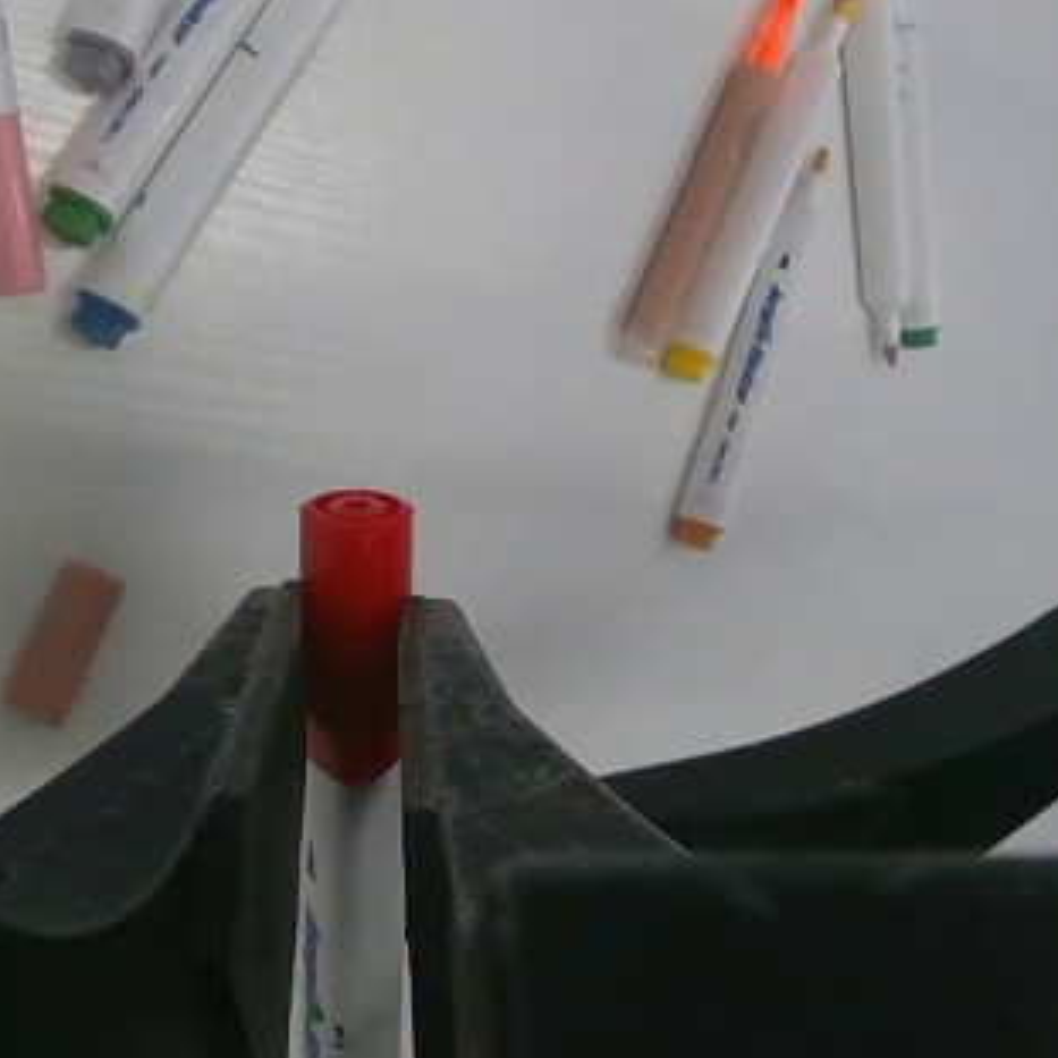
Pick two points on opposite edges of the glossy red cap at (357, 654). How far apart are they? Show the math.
Actual size ≈ 3.2 cm
Edge pixels: (357, 491), (357, 784)
Size in the image = 784 − 491 = 293 px
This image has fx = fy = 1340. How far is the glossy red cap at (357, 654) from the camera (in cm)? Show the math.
Depth = focal length × actual size ÷ size in the image = 1340 × 3.2 ÷ 293 = 14.6 cm
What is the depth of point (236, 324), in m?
0.266
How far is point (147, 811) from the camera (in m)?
0.086
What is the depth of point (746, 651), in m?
0.382
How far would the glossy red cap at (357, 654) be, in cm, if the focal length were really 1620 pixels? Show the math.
Depth = focal length × actual size ÷ size in the image = 1620 × 3.2 ÷ 293 = 17.7 cm
